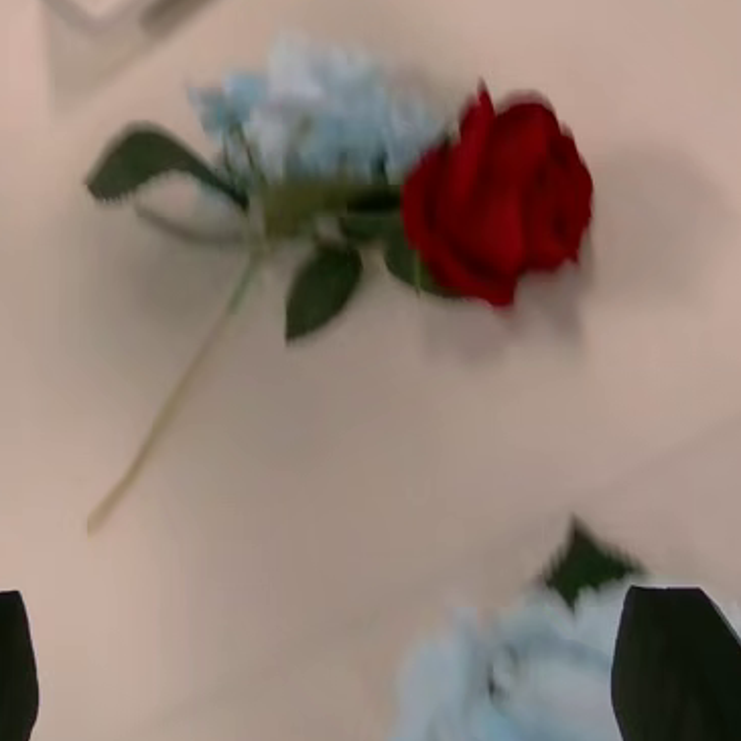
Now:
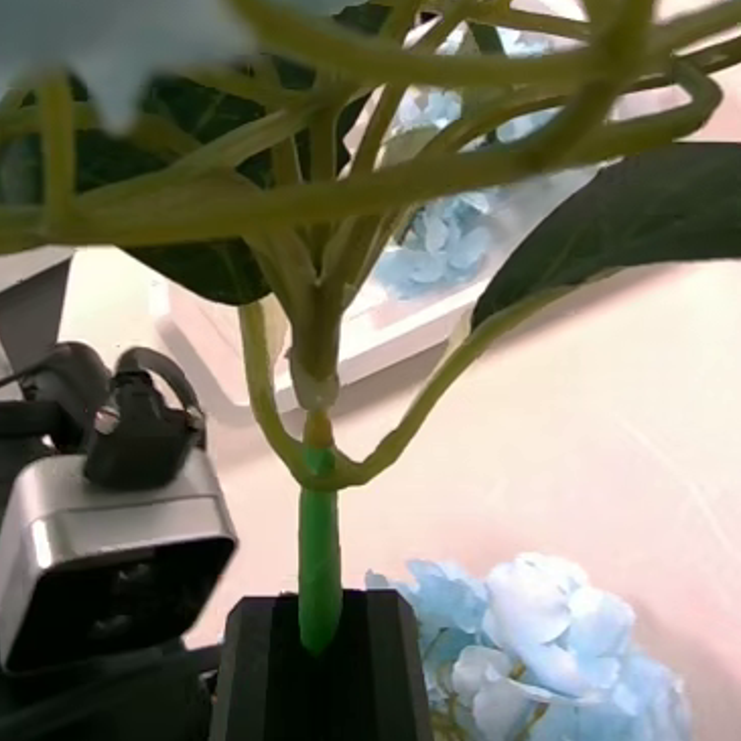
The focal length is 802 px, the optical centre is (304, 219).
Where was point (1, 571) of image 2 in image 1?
out of view
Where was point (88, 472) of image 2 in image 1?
out of view
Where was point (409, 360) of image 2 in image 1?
out of view
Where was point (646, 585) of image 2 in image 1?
[425, 54]
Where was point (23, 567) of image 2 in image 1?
out of view
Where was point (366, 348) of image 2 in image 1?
out of view
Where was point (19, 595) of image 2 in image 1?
out of view
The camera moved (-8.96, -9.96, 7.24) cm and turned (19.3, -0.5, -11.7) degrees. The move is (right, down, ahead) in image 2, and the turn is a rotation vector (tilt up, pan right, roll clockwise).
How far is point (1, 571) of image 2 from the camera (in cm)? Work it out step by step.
Same point in image 1: out of view, so can't triangulate
Depth by eye ≈ 15.7 cm
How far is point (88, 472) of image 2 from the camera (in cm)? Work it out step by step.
Same point in image 1: out of view, so can't triangulate
Depth by eye ≈ 15.1 cm
